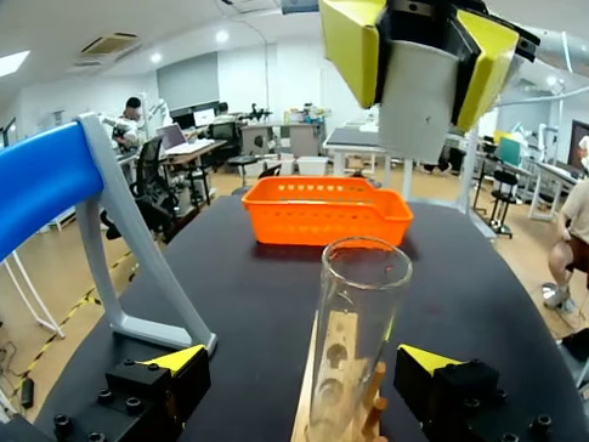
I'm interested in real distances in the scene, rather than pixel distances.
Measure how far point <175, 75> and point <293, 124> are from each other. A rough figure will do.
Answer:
3.7 m.
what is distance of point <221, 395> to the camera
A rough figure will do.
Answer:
0.2 m.
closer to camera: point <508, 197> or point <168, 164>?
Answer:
Point <168, 164>.
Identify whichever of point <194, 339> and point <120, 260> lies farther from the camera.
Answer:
Point <120, 260>.
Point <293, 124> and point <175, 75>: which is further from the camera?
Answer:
Point <175, 75>.
